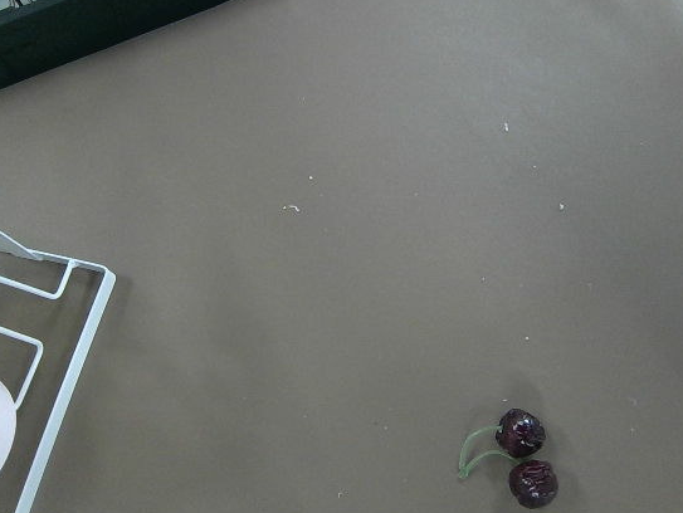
In this image, the depth of pixel (618, 366) is roughly 361 mm.
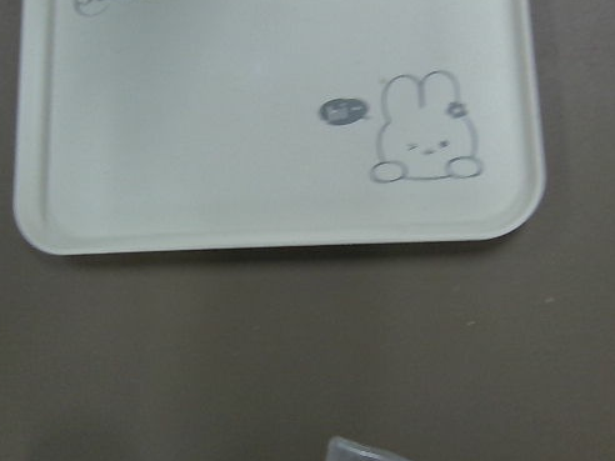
In this image, the depth of pixel (234, 9) is roughly 357 mm.
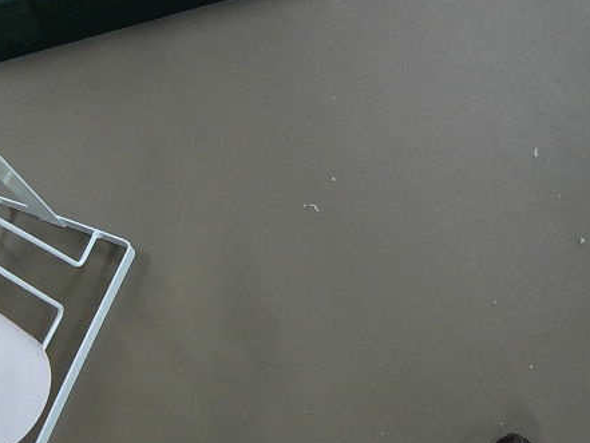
In this image, the depth of pixel (218, 134) is roughly 458 mm.
